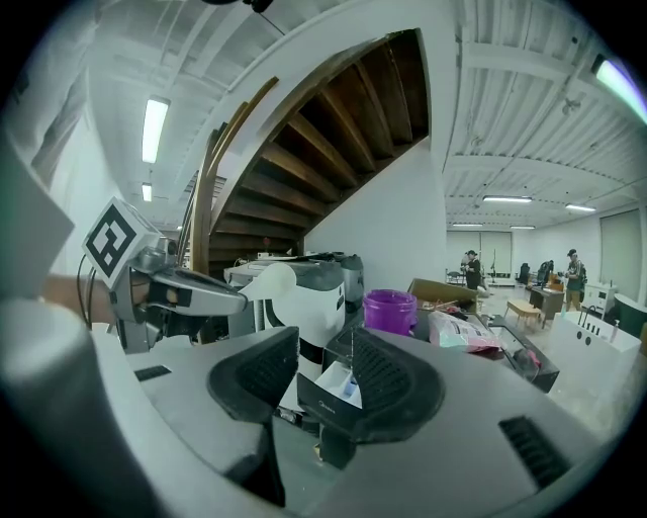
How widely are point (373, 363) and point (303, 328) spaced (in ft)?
2.189

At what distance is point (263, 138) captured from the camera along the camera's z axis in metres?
0.815

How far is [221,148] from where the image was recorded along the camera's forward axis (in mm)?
1019

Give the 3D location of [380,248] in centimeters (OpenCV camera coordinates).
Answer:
(68.2, -6.8, 176.5)

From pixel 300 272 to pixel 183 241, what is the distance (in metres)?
2.208

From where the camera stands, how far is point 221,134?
1146 mm

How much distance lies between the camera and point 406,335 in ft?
1.333

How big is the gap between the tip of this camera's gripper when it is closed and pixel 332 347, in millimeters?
414

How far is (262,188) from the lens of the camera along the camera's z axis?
1.183 m

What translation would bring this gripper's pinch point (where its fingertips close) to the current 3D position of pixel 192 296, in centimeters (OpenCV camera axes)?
(-12.4, -1.0, 1.6)

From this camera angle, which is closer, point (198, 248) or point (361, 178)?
point (198, 248)

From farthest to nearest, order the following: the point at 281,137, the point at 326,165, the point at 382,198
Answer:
the point at 382,198
the point at 326,165
the point at 281,137

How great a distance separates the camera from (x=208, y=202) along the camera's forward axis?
1227mm

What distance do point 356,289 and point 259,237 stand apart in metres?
1.354

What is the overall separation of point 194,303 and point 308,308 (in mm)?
592

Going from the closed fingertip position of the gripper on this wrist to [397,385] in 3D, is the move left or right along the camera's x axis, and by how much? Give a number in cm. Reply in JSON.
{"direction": "right", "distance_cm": 4.4}

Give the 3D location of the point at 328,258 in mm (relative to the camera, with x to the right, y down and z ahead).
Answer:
(25, 26, 899)

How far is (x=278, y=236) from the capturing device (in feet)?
6.448

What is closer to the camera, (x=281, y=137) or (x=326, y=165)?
(x=281, y=137)

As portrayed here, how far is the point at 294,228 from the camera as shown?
217.7 cm

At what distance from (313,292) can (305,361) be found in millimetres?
353

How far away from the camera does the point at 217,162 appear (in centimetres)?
112.8

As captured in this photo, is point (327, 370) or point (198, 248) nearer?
point (327, 370)

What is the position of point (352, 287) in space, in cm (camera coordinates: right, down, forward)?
(26.7, 31.6, 139.5)

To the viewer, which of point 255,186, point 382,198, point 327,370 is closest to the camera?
point 327,370

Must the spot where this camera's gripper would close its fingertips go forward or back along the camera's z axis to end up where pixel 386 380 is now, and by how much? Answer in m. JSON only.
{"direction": "back", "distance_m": 0.039}

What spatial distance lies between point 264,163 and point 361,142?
90.1 centimetres
